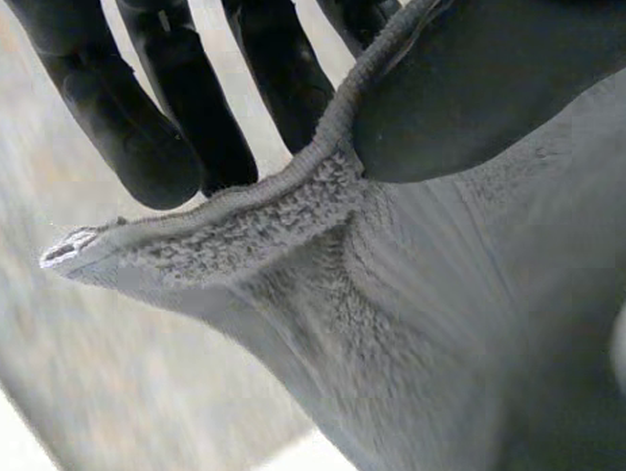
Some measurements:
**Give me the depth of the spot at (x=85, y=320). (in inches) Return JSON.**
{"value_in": 23.7}

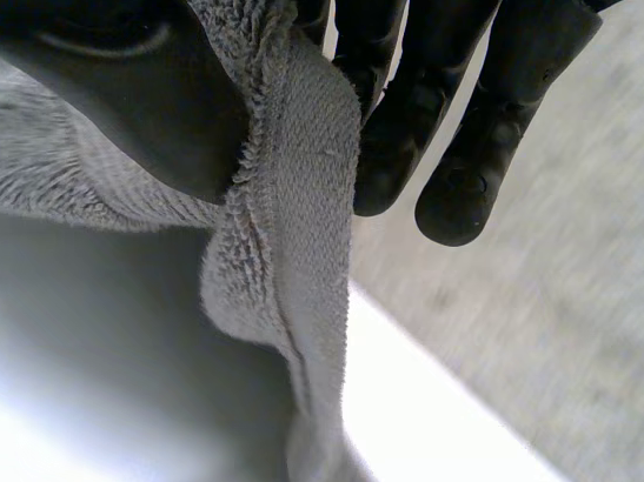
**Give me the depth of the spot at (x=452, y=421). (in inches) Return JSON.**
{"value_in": 20.8}

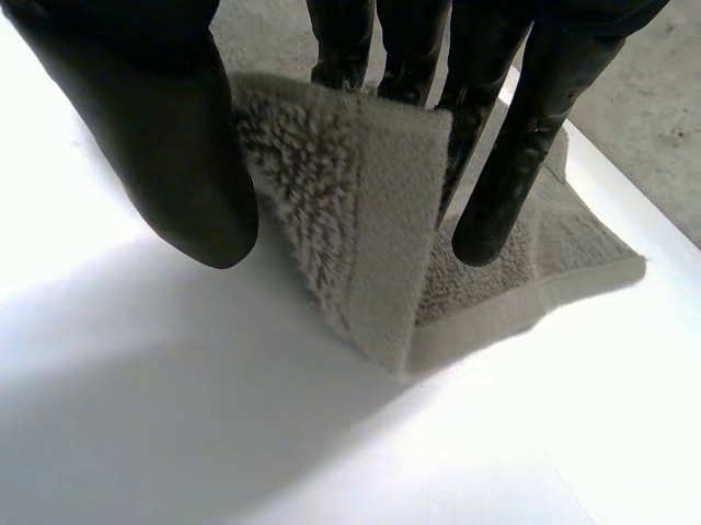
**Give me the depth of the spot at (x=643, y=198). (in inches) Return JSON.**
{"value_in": 22.4}

